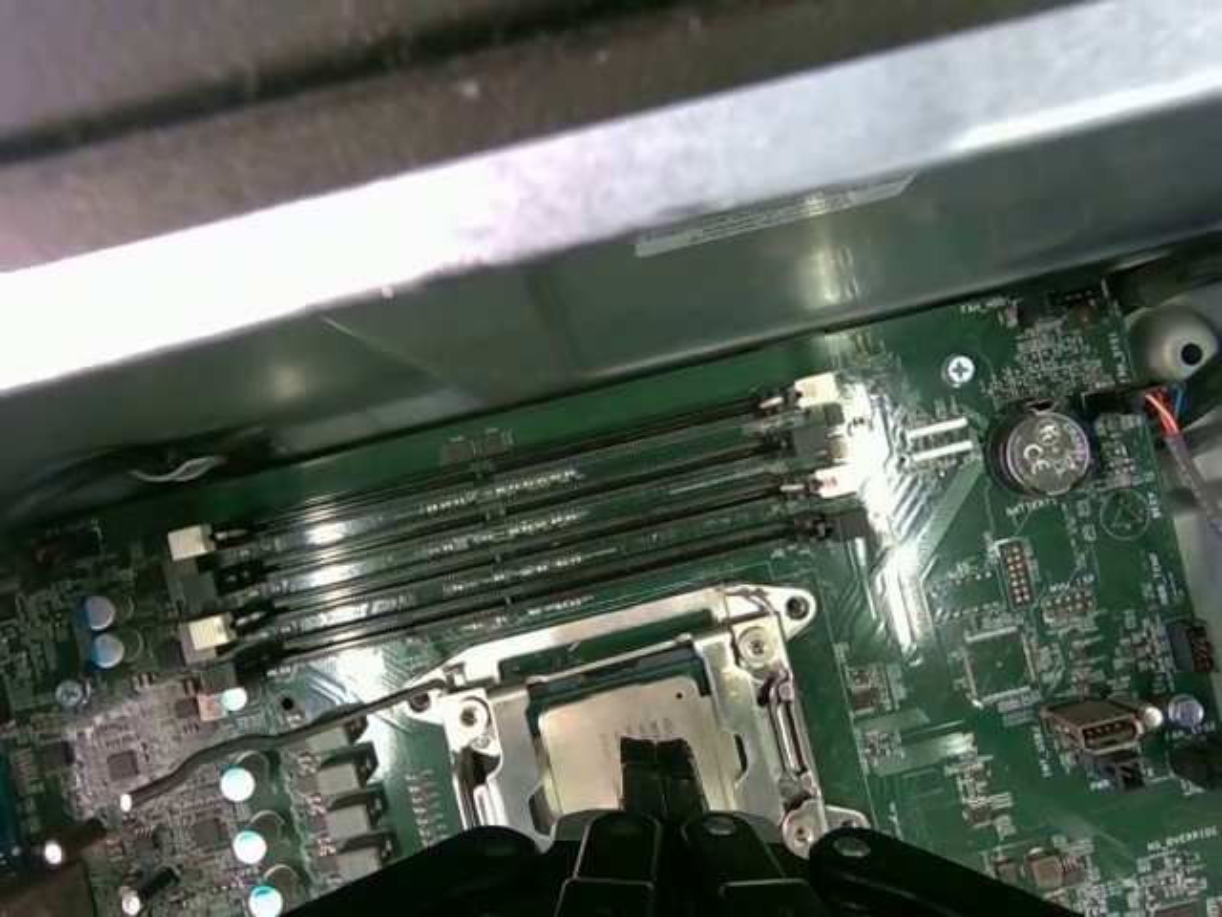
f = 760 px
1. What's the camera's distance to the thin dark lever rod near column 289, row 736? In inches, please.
7 in, roughly.
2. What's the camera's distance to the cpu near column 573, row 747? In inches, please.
7 in, roughly.
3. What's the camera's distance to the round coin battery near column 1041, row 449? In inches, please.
7 in, roughly.
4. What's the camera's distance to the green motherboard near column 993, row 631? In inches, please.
7 in, roughly.
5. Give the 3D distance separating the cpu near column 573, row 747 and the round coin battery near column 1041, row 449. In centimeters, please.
My estimate is 13 cm.
